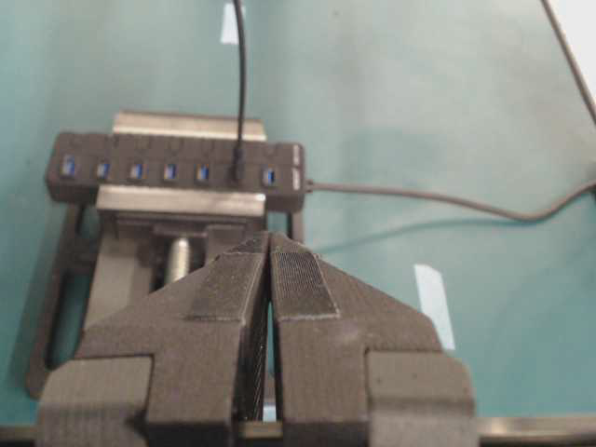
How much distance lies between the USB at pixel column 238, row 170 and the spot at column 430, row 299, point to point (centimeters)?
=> About 15.4 cm.
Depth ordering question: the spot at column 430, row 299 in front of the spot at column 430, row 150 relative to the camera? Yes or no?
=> Yes.
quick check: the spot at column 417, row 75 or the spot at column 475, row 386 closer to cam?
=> The spot at column 475, row 386.
